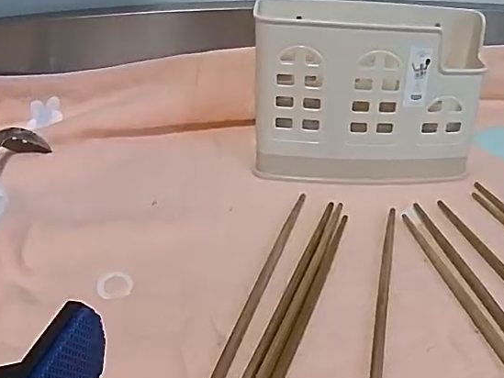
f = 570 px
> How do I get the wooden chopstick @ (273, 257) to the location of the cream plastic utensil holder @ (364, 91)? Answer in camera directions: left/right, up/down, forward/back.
right by 2.7 inches; up by 4.8 inches; forward by 2.3 inches
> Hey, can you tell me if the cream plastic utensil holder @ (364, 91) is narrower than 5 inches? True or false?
false
